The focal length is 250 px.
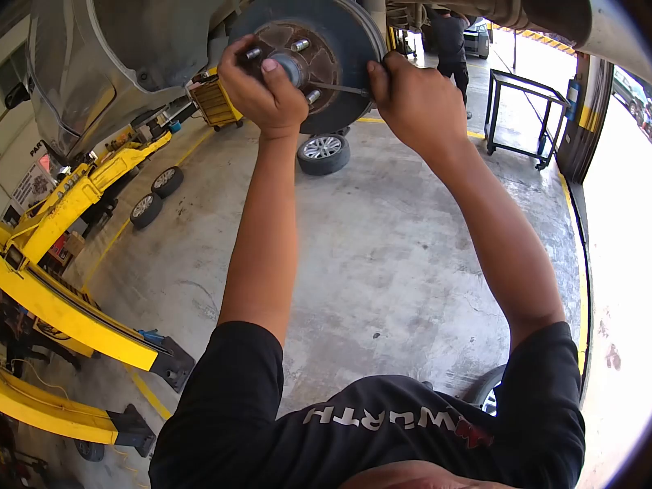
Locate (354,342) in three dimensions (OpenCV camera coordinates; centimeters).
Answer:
(18.4, 60.8, 146.5)

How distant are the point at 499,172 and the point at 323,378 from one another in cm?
231.5

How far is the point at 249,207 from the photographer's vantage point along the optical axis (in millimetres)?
315

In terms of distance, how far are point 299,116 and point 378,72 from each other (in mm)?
108

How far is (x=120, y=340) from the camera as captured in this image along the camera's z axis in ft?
3.21

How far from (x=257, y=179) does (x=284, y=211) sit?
0.06 meters

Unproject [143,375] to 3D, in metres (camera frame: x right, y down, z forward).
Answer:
(-1.419, 1.052, 1.385)

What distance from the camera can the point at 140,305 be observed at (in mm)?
1799

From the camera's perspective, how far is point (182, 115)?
459.0cm

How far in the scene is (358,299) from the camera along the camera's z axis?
164.2 cm

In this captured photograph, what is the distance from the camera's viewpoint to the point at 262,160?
1.002 ft

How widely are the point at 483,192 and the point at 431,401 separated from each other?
28.3 centimetres

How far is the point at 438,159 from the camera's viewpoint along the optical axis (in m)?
0.23

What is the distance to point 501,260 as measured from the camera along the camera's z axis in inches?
9.31

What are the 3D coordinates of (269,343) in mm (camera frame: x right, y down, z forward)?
(-66, 119, 278)

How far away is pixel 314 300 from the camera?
1.71m
